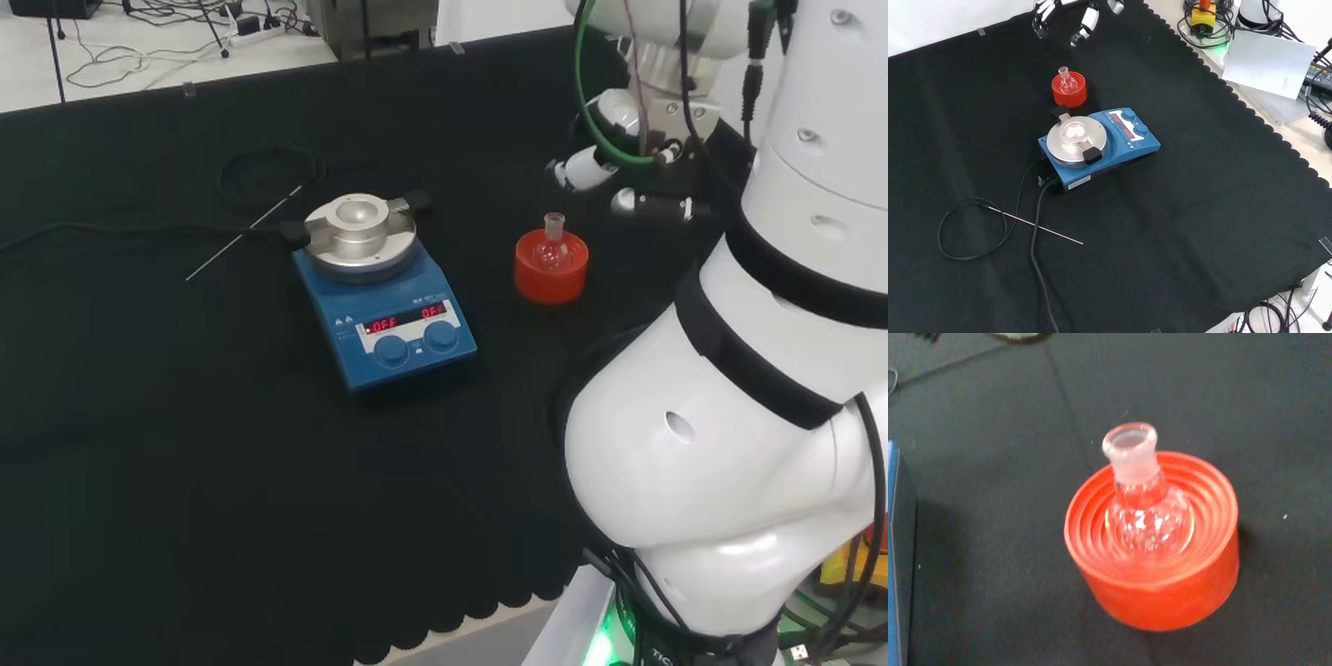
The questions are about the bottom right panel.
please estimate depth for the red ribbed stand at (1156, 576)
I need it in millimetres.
Around 215 mm.
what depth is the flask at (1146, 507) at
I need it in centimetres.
That's 22.8 cm.
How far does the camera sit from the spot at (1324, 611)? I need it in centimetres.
It's 22.8 cm away.
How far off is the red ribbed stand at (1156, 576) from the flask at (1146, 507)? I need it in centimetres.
Estimated: 3.7 cm.
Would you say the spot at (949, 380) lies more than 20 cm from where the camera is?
Yes.
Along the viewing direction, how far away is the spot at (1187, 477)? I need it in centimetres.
That's 25.3 cm.
